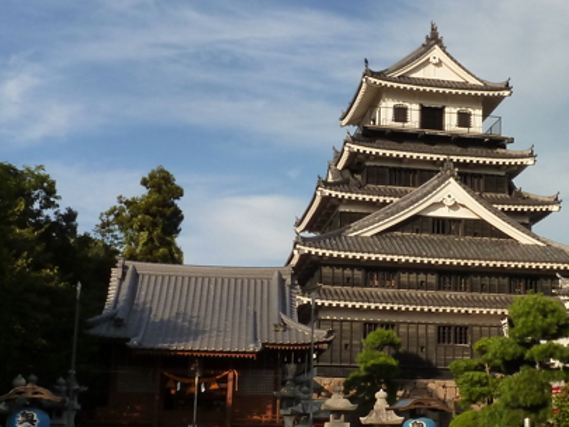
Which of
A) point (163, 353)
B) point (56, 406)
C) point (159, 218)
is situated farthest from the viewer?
point (159, 218)

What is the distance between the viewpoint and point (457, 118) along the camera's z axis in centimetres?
4561

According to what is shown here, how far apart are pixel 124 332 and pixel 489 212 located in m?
15.5

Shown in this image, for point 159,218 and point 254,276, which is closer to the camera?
point 254,276

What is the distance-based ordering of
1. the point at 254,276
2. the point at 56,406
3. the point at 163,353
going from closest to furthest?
the point at 56,406
the point at 163,353
the point at 254,276

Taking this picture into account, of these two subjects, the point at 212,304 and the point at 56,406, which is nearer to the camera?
the point at 56,406

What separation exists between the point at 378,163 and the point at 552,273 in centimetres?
925

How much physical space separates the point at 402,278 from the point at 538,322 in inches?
620

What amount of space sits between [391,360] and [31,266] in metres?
16.2

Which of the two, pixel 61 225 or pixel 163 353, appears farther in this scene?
pixel 61 225

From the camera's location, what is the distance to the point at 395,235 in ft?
132

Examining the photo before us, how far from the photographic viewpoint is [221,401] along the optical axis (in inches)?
1582

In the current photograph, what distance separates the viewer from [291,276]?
152ft

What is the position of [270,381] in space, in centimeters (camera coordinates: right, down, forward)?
(-51, 678, 4015)

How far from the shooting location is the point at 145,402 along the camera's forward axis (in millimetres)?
40067

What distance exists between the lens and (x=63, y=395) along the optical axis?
86.6 ft

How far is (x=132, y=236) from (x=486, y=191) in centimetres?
2334

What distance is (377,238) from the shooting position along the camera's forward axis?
131 feet

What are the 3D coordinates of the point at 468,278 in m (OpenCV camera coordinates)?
(7.60, 2.71, 40.10)

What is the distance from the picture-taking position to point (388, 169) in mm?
44165

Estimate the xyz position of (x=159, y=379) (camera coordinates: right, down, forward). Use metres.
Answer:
(-4.87, 6.62, 40.18)

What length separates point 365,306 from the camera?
126 ft

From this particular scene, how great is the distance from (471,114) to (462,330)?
11306mm
